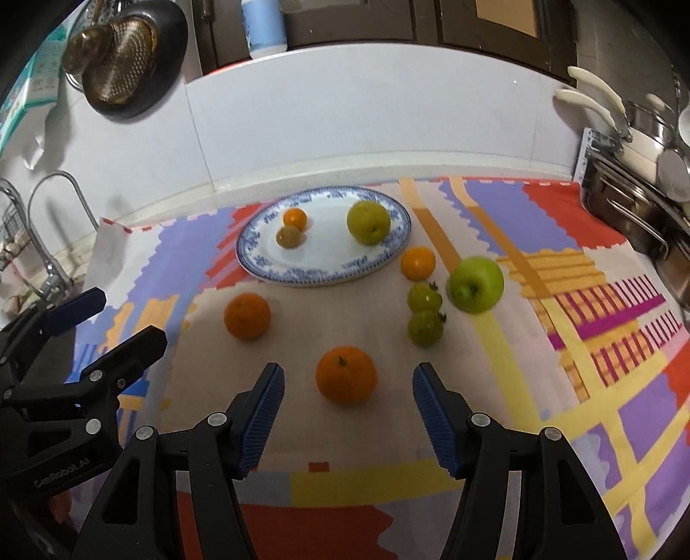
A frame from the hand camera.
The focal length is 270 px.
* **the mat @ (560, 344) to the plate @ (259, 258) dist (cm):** 32.7
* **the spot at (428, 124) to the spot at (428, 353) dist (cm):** 35.3
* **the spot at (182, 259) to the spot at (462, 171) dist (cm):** 46.8
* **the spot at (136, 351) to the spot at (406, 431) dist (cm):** 16.7
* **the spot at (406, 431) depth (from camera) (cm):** 15.9
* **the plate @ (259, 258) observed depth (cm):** 29.1
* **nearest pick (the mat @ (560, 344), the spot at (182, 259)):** mat @ (560, 344)
